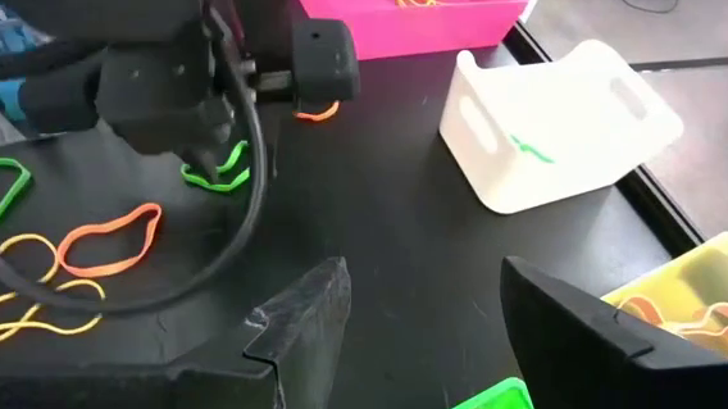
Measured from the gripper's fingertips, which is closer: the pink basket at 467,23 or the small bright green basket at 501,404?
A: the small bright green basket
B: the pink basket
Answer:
A
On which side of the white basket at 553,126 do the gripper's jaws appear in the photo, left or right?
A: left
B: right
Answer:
A
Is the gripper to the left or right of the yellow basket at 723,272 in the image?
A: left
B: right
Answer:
A
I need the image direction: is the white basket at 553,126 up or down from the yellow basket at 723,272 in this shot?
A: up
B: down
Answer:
A
